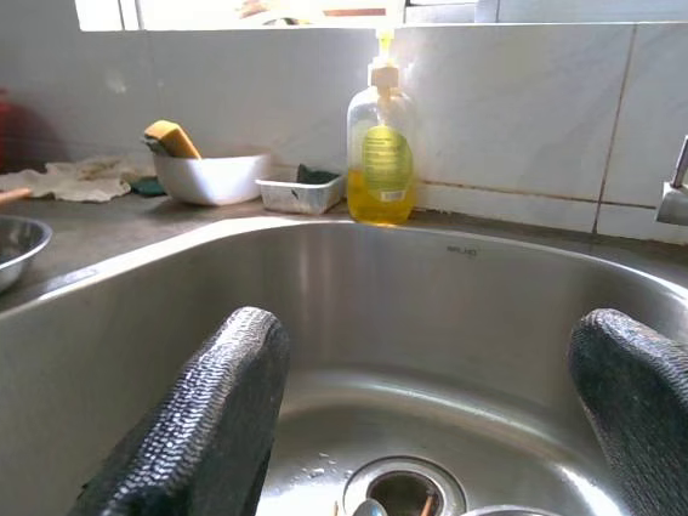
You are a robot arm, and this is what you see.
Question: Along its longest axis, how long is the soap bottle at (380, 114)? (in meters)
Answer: 0.185 m.

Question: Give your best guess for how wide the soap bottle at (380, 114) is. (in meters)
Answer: 0.068 m.

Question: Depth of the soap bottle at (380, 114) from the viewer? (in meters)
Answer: 0.485 m.

